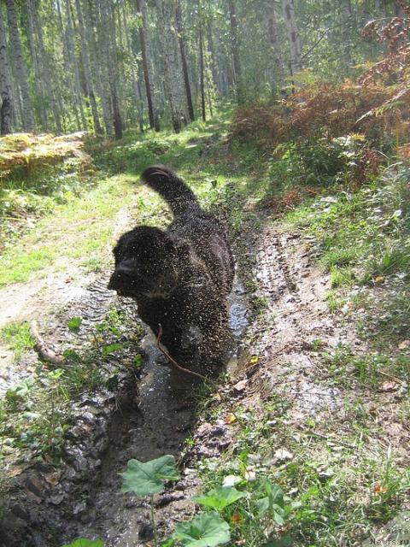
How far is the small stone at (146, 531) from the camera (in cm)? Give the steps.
Edges: (146, 523), (146, 542)
True span ≈ 11.2 cm
Span in the image = 542 - 523 = 19 px
Focal length ≈ 420 px
Distance from the camera = focal length * true span / span in the image = 420 * 11.2 / 19 = 247.6 cm
